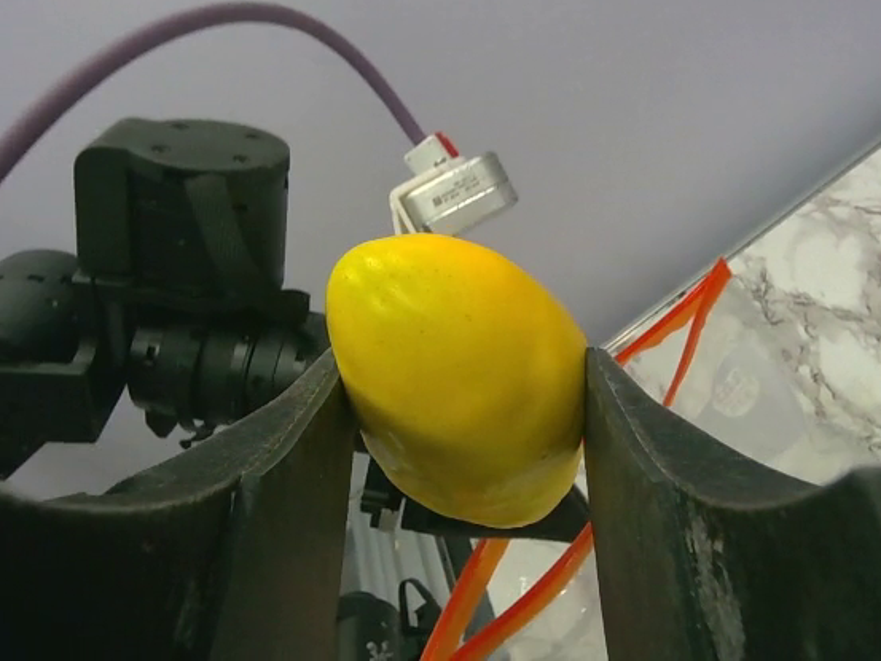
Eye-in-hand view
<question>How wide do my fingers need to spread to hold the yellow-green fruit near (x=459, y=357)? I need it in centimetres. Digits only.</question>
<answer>4.9</answer>
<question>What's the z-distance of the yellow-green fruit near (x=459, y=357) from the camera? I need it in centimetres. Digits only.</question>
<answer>11.5</answer>
